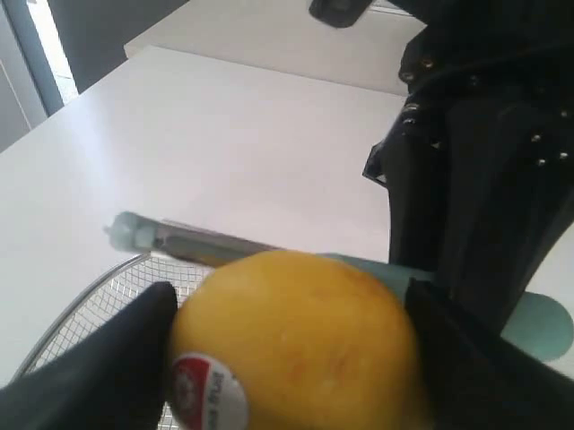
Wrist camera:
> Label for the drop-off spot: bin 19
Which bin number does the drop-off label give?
Bin 19
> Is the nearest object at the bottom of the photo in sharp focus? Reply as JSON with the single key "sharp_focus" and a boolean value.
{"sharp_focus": false}
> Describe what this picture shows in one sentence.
A black robot gripper is seen close up with a blurry orange-yellow rounded object bearing a red and white patch, above a white surface with a wire mesh basket and a long grey-green object.
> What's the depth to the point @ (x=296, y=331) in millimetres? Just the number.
80
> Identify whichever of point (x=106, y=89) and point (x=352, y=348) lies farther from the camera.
point (x=106, y=89)
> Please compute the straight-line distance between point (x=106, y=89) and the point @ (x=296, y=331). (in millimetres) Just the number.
677
